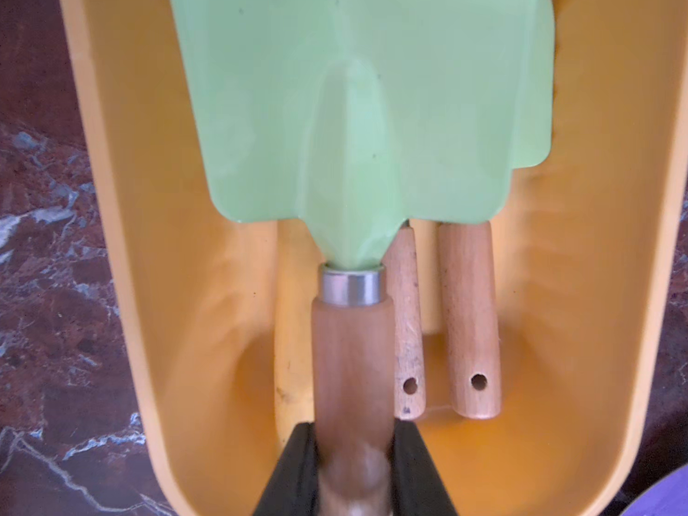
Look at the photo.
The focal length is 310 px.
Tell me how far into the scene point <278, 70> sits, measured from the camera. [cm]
about 7.2 centimetres
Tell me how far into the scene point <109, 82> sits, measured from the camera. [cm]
about 8.8 centimetres
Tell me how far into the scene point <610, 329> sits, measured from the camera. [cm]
about 10.4 centimetres
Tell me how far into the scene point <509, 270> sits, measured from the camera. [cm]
about 14.9 centimetres
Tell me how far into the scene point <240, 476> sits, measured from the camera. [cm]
about 12.7 centimetres
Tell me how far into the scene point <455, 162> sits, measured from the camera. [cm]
about 7.4 centimetres
